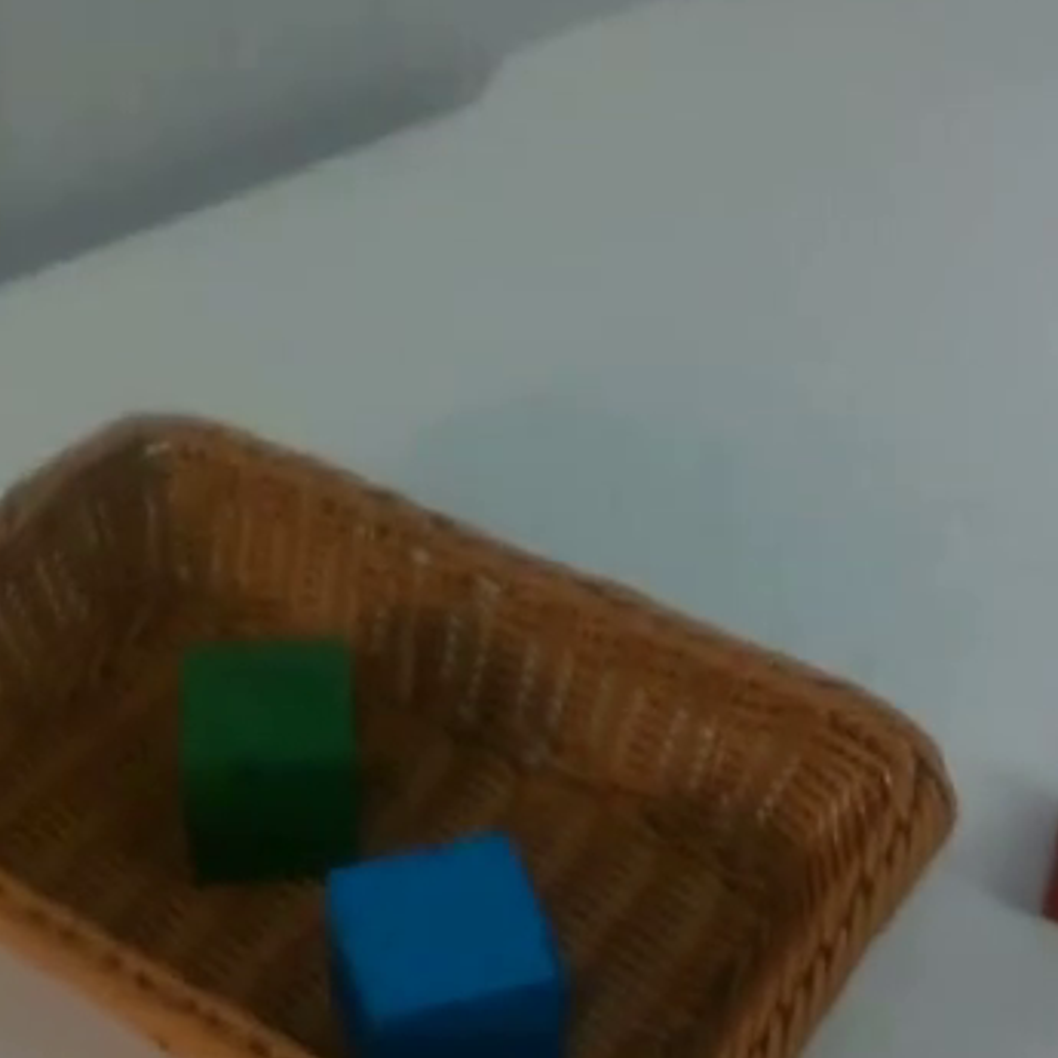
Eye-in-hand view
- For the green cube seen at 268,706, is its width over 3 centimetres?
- yes
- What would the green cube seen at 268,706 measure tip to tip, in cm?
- 6.8 centimetres
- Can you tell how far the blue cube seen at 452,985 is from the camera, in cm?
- 45.6 centimetres
